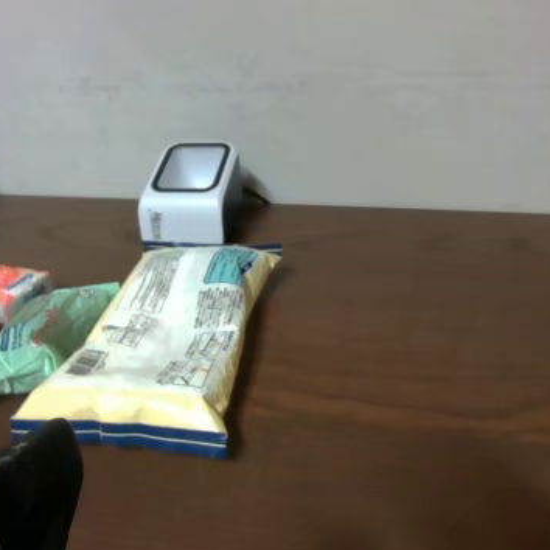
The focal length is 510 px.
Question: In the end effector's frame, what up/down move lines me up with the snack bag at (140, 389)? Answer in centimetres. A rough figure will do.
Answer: down 12 centimetres

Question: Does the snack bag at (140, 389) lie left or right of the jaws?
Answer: left

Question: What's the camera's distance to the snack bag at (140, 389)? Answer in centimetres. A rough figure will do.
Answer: approximately 30 centimetres

